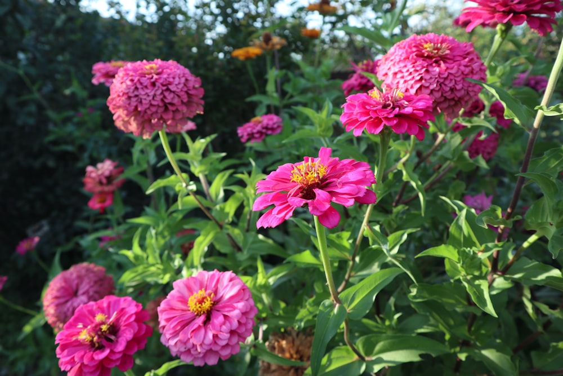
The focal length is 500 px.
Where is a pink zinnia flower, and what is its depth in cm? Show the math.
Pixel: (314, 188)
Endpoints: (254, 202), (374, 176)
Apparent size = √((374 − 254)² + (202 − 176)²) = 123 px
Physical size ≈ 7.0 cm
Depth = focal length × physical size / apparent size = 500 × 7.0 / 123 = 28.5 cm
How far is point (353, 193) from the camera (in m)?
0.272
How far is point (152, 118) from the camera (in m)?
0.422
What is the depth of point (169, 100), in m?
0.417
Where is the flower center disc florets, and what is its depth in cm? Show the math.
Pixel: (98, 332)
Endpoints: (83, 343), (111, 323)
Apparent size = √((111 − 83)² + (343 − 323)²) = 34 px
Physical size ≈ 2.5 cm
Depth = focal length × physical size / apparent size = 500 × 2.5 / 34 = 36.8 cm
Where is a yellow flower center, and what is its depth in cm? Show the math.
Pixel: (308, 173)
Endpoints: (291, 176), (326, 171)
Apparent size = √((326 − 291)² + (176 − 171)²) = 35 px
Physical size ≈ 2.1 cm
Depth = focal length × physical size / apparent size = 500 × 2.1 / 35 = 30.0 cm
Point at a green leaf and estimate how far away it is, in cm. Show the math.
Pixel: (509, 104)
Endpoints: (466, 78), (531, 122)
Apparent size = √((531 − 466)² + (122 − 78)²) = 78 px
Physical size ≈ 5.3 cm
Depth = focal length × physical size / apparent size = 500 × 5.3 / 78 = 34.0 cm
